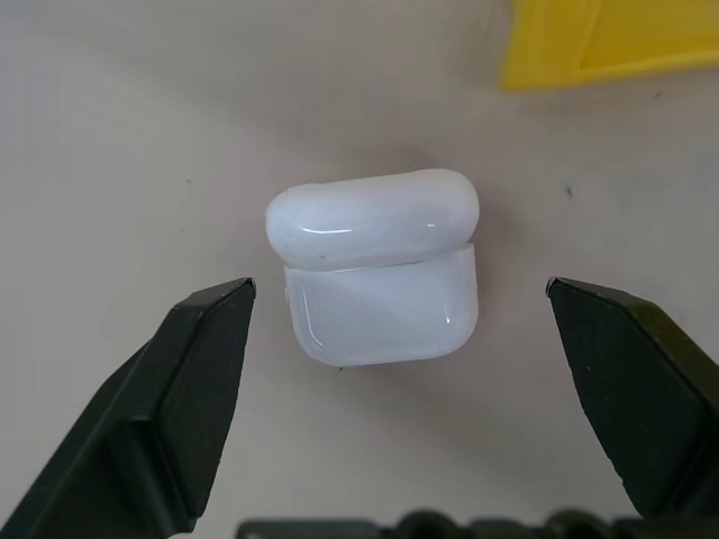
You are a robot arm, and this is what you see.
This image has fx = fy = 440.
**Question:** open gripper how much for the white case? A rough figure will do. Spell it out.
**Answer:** Two inches

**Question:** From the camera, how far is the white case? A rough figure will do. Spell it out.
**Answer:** Four inches

